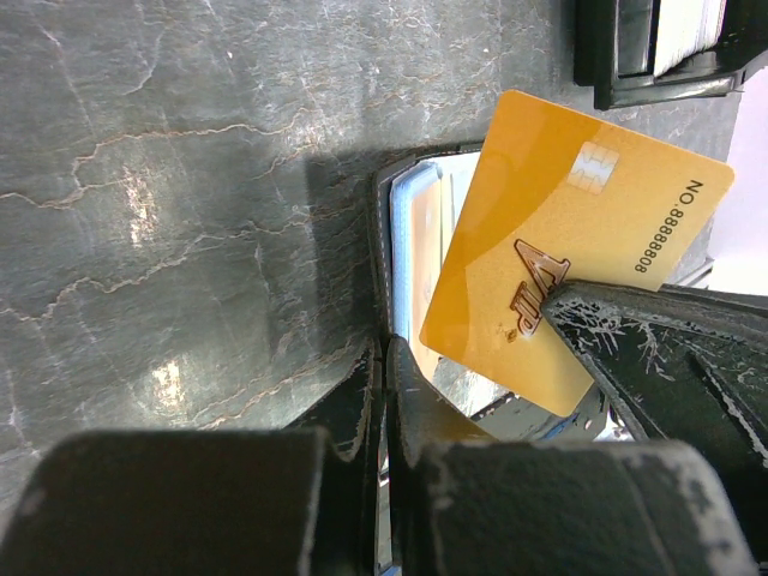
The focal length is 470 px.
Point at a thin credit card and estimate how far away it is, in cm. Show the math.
Pixel: (580, 197)
Edge pixels: (525, 396), (620, 127)
Size in the image = √((620 - 525)² + (396 - 127)²) = 285 px
Physical size ≈ 8.3 cm
Distance = focal length × physical size / size in the image = 470 × 8.3 / 285 = 13.7 cm
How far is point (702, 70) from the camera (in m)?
0.264
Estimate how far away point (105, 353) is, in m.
0.129
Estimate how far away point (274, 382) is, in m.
0.172
